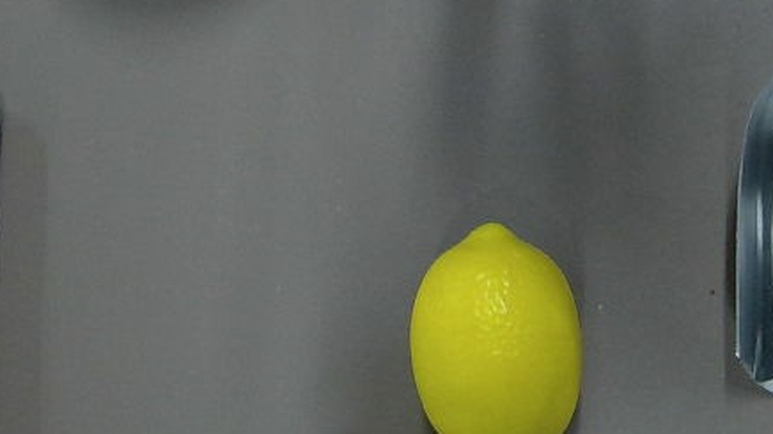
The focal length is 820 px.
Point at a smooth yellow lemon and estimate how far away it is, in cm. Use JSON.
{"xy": [497, 330], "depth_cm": 28.4}
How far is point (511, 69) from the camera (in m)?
0.362
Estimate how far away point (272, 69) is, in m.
0.379
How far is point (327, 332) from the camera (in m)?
0.357
